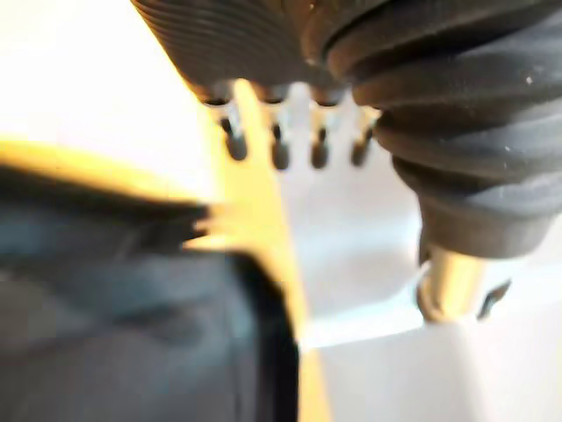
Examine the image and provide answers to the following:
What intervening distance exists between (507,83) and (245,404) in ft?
0.756

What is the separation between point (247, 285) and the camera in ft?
0.814

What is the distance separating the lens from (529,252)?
97 mm

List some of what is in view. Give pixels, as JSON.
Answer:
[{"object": "dark housing", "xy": [115, 309]}]

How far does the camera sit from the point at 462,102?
68mm

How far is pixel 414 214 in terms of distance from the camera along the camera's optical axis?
64.6 centimetres

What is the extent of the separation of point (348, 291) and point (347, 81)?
0.664 m

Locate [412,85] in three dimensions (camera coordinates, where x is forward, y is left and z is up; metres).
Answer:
(0.070, -0.032, 0.035)

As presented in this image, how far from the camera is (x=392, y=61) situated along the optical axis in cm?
6.3

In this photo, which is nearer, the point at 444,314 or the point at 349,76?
the point at 349,76

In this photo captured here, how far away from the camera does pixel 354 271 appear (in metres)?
0.680

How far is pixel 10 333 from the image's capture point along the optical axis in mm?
131

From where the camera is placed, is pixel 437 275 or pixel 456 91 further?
pixel 437 275

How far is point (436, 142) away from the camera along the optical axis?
0.078 metres

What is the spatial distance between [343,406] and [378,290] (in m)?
0.307

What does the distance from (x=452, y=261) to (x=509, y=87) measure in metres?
0.066

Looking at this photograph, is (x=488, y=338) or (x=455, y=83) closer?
(x=455, y=83)

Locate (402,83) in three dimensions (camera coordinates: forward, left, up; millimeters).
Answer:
(68, -28, 35)
